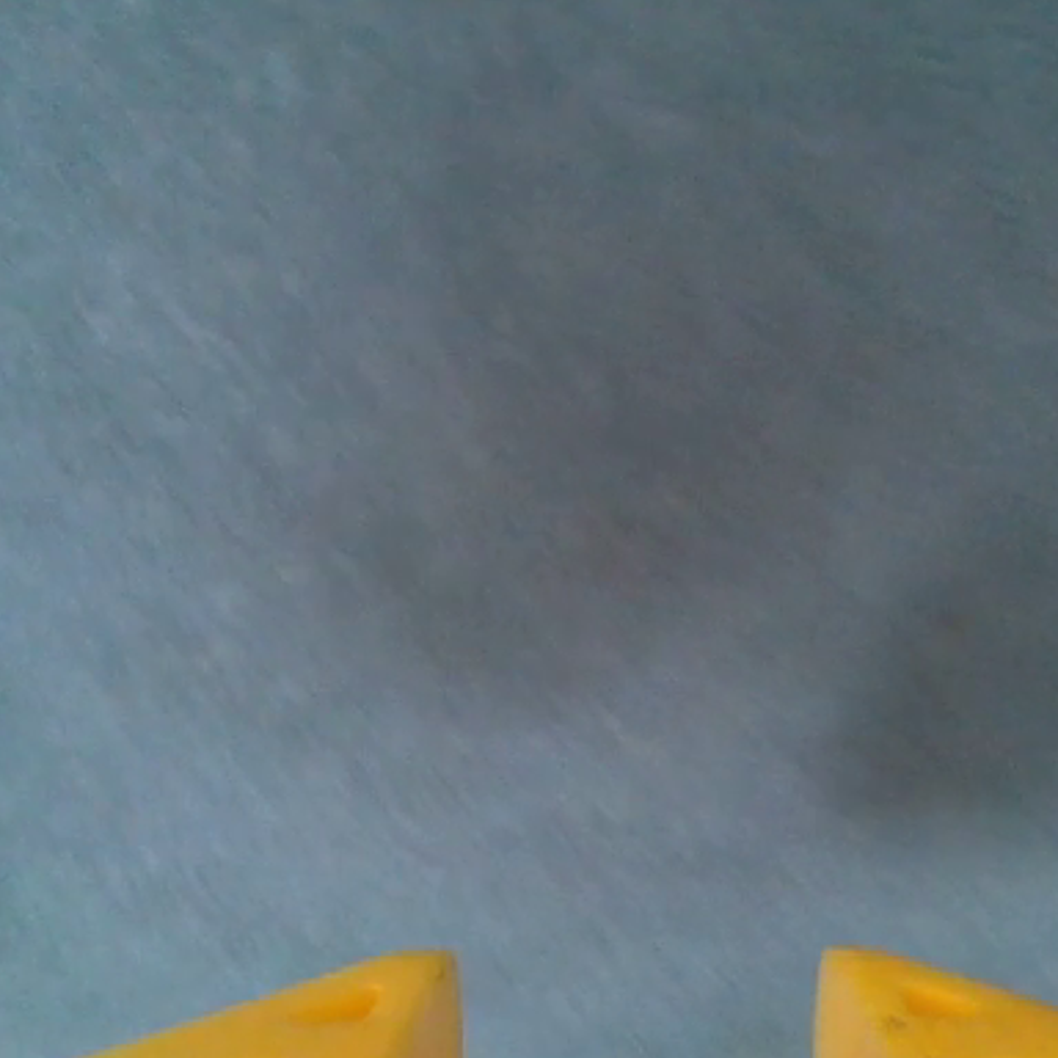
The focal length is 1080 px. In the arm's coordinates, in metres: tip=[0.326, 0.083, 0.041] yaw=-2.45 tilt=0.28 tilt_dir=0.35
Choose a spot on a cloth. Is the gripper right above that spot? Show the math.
Cloth: at (632, 478)
Where the gripper would land: (698, 845)
Error right in the picture ≈ -0.007 m
Error up in the picture ≈ 0.040 m
Picture right, in the arm's axes = (cos(yaw), sin(yaw)) = (cos(-2.45), sin(-2.45)) = (-0.770, -0.638)
Picture up, in the arm's axes = (-sin(yaw), cos(yaw)) = (0.638, -0.770)
Move = error right × picture right + error up × picture up = -0.007 × (-0.770, -0.638) + 0.040 × (0.638, -0.770) = (0.031, -0.026) m
Goal = tip + move = (0.326, 0.083) + (0.031, -0.026) = (0.357, 0.057) m
Distance to move = √(0.031² + (-0.026)²) = 0.040 m
Lined up (within 0.02 m)? 0.040 ≥ 0.02, so no
